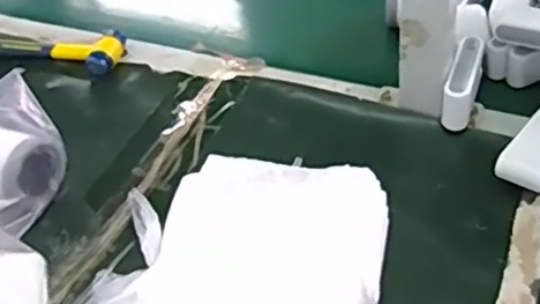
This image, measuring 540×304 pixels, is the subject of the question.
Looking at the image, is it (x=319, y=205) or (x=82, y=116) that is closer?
(x=319, y=205)

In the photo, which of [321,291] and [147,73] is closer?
[321,291]

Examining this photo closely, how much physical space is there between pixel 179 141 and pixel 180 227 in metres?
0.14

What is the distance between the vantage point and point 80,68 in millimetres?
730

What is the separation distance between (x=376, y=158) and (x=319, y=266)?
129 mm

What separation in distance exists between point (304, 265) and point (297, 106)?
18.9 centimetres

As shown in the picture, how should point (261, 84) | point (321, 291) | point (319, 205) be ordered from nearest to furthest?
point (321, 291) → point (319, 205) → point (261, 84)

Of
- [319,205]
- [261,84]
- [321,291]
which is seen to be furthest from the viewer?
[261,84]

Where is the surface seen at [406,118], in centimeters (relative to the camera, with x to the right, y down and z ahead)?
(12.4, -3.0, 62.0)

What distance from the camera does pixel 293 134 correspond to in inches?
24.37

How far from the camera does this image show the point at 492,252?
0.52 metres

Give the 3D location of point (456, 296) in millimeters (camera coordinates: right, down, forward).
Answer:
(132, 102, 492)

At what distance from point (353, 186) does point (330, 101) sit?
13.3cm

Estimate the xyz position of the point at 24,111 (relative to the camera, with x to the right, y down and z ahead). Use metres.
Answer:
(-0.192, -0.033, 0.582)

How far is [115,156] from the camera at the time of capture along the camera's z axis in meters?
0.65

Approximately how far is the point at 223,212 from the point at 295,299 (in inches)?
3.65

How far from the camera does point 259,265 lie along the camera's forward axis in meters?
0.49

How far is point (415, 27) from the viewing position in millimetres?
565

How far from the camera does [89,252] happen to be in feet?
1.83

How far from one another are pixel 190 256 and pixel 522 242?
0.806ft

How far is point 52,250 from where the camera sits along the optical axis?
0.57 metres

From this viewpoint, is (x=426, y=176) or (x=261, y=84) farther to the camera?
(x=261, y=84)

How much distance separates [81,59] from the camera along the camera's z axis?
736 mm
